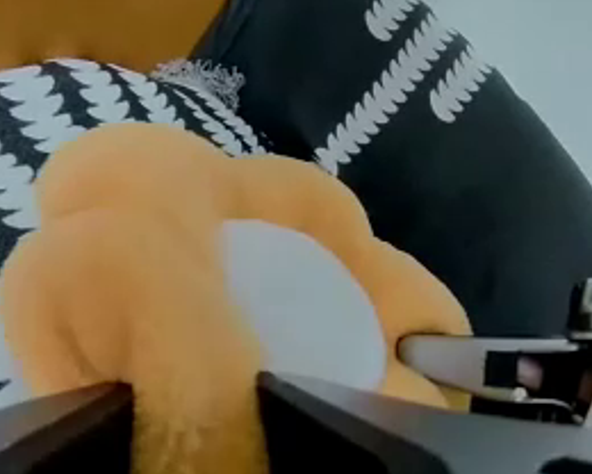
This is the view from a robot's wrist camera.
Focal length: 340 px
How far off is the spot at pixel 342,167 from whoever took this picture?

The spot at pixel 342,167 sits about 47.2 cm away.

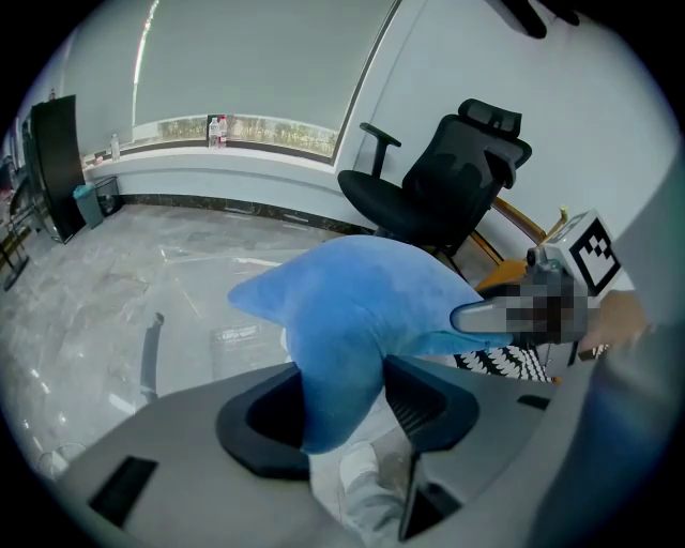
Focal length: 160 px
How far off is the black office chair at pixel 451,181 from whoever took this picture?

The black office chair at pixel 451,181 sits about 63.4 cm away.

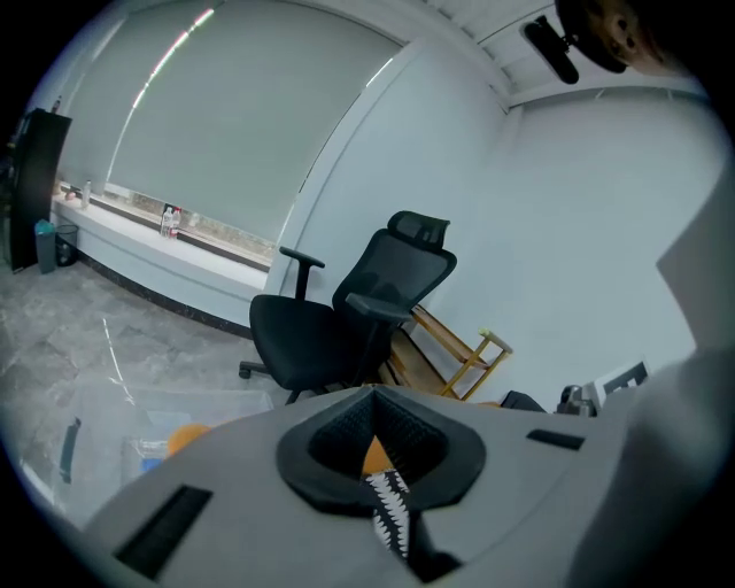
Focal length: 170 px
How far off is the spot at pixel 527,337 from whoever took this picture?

The spot at pixel 527,337 sits about 61.2 cm away.

